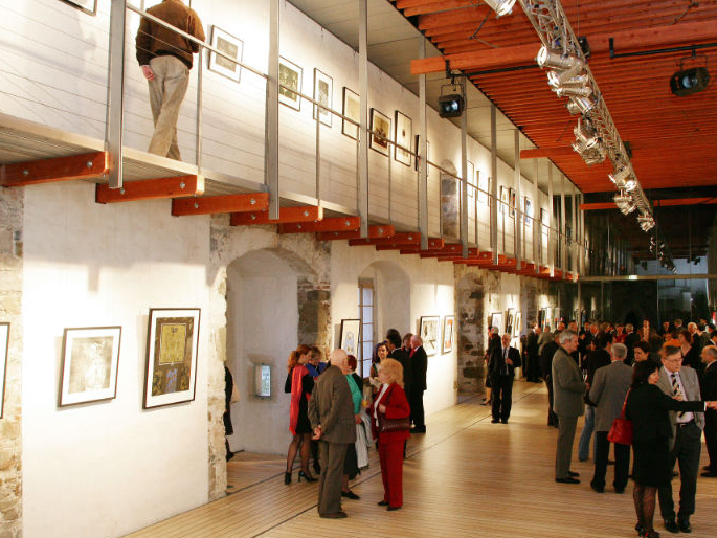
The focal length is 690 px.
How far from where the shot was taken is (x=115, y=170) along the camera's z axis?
17.5 ft

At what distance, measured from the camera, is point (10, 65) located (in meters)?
5.84

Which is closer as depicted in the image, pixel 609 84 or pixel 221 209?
pixel 221 209

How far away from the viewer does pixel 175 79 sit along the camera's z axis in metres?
6.33

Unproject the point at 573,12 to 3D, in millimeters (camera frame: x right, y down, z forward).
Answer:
(3013, -3603, 9708)

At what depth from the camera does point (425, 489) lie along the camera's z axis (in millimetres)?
8275

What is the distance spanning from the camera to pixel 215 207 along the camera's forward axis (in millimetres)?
7322

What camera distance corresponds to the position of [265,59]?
943 cm

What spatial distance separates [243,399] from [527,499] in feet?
15.3

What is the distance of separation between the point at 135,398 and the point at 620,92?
1069cm

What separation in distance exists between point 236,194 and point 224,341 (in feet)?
6.25

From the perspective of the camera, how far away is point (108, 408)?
6619 mm

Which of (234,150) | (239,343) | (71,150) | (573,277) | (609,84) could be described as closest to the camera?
(71,150)

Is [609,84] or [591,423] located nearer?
[591,423]

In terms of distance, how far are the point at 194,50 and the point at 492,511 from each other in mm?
5707

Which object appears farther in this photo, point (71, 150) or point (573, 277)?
point (573, 277)

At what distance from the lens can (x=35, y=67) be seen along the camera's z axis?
606 cm

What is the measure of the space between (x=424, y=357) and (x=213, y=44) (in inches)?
233

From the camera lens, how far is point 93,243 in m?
6.51

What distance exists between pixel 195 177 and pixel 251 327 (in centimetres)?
484

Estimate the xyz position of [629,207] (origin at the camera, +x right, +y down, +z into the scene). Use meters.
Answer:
(7.51, -1.69, 19.02)

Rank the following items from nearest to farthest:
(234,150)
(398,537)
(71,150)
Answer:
(71,150) → (398,537) → (234,150)

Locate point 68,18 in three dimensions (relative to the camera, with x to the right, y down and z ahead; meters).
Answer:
(-2.64, -2.28, 6.42)
